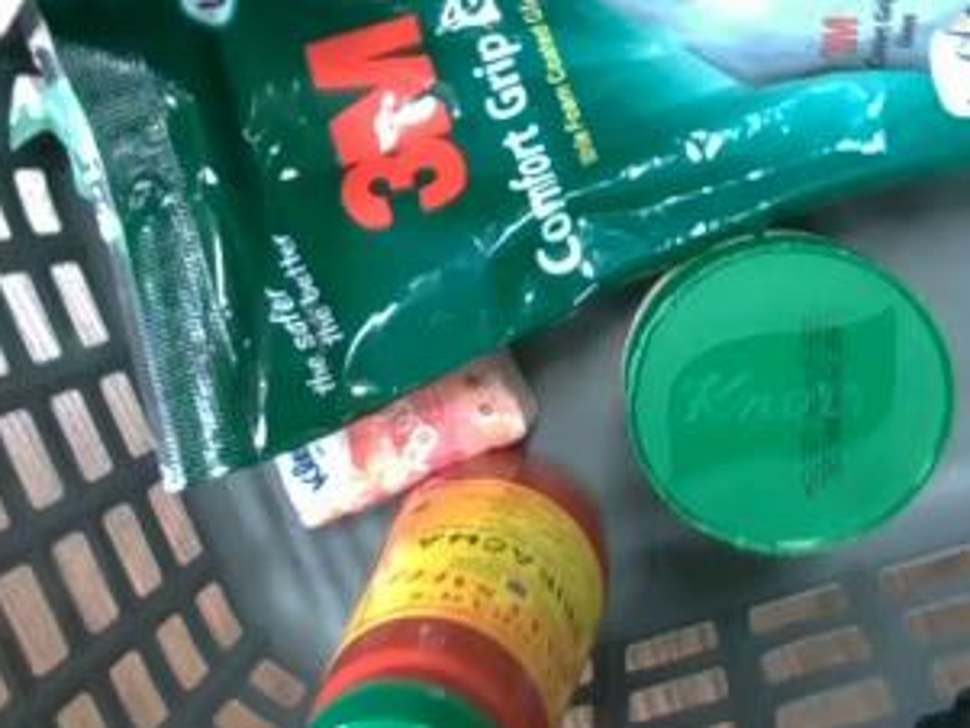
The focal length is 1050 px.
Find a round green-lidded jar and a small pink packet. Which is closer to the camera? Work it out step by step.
Round green-lidded jar: at (787, 397), depth ~ 21.5 cm
Small pink packet: at (394, 449), depth ~ 29.4 cm
Depths: 21.5 < 29.4
Closer: round green-lidded jar
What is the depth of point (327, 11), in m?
0.262
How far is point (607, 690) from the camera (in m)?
0.288
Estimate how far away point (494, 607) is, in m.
0.203
